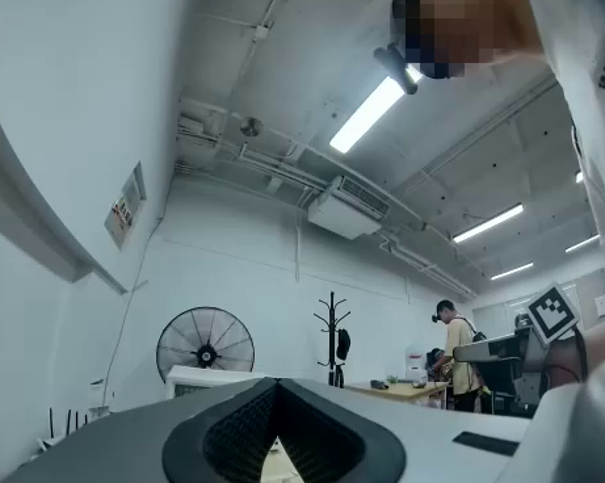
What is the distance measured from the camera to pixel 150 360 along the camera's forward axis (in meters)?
1.273

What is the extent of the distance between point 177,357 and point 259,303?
1061mm

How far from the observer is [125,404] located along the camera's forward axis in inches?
37.39

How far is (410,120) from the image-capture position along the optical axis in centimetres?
205.2

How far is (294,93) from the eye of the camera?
1.772m

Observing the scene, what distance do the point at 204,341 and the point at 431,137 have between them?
327.9 cm

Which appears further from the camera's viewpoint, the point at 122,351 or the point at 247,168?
the point at 247,168

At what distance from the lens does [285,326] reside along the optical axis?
6.987ft

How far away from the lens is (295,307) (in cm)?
230.1

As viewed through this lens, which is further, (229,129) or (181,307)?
(229,129)

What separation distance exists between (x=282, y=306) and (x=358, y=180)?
1993 mm

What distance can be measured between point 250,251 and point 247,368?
134.2 centimetres

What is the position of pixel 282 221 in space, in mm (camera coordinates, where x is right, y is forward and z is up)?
(-272, 2783, 289)

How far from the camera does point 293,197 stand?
2973mm

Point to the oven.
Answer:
[211,376]

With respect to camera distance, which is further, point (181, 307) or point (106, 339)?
point (181, 307)

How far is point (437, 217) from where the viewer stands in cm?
342.5

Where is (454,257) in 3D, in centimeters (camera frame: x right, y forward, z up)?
(396.1, 457.7, -29.4)
